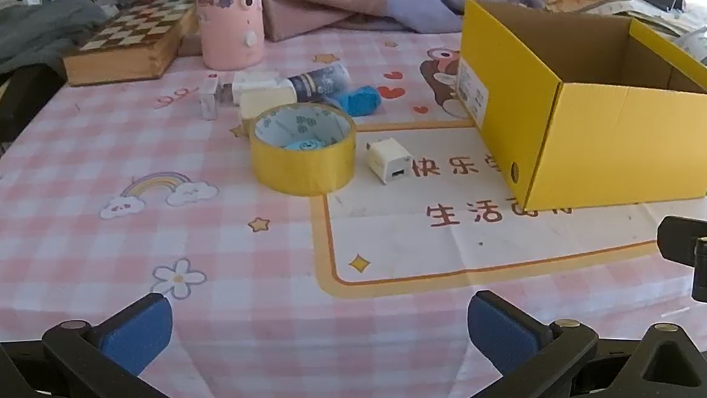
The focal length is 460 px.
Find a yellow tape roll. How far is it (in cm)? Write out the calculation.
Pixel: (301, 173)
Opposite edges: (251, 150), (355, 150)
Size in pixels = 355 - 251 = 104 px
True size ≈ 8.4 cm
Depth = focal length × true size / size in pixels = 460 × 8.4 / 104 = 37.2 cm
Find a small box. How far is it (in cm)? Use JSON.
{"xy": [589, 109], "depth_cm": 28.4}
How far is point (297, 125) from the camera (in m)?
0.420
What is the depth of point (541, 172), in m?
0.326
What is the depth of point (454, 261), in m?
0.313
